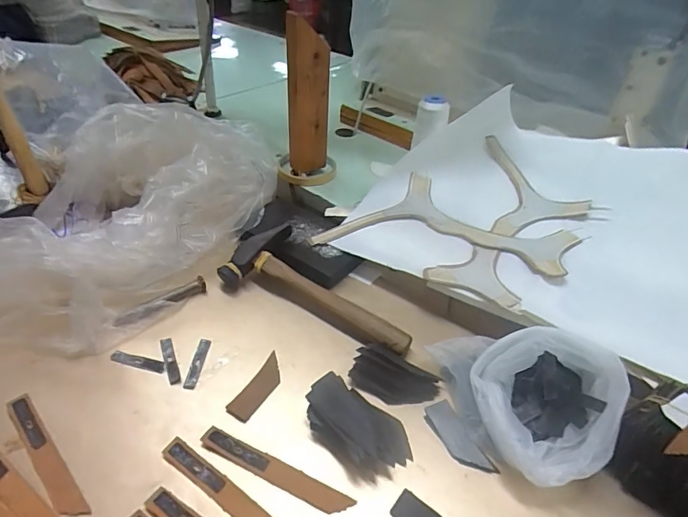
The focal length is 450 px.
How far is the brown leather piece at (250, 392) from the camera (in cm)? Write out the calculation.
Edge pixels: (275, 352), (226, 411)
Actual span across the line of sight ≈ 6.7 cm
Apparent span = √((275 − 226)² + (411 − 352)²) = 77 px
Depth = focal length × actual span / apparent span = 450 × 6.7 / 77 = 39.2 cm
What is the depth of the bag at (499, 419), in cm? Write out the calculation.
Edge pixels: (448, 394), (630, 394)
Actual span across the line of sight ≈ 14.7 cm
Apparent span = 630 − 448 = 182 px
Depth = focal length × actual span / apparent span = 450 × 14.7 / 182 = 36.3 cm
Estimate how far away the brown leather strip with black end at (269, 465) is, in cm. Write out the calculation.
Edge pixels: (204, 433), (345, 509)
Actual span across the line of sight ≈ 12.1 cm
Apparent span = √((345 − 204)² + (509 − 433)²) = 160 px
Depth = focal length × actual span / apparent span = 450 × 12.1 / 160 = 34.0 cm
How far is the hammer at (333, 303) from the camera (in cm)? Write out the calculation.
Edge pixels: (216, 269), (411, 344)
Actual span across the line of sight ≈ 22.2 cm
Apparent span = √((411 − 216)² + (344 − 269)²) = 209 px
Depth = focal length × actual span / apparent span = 450 × 22.2 / 209 = 47.8 cm
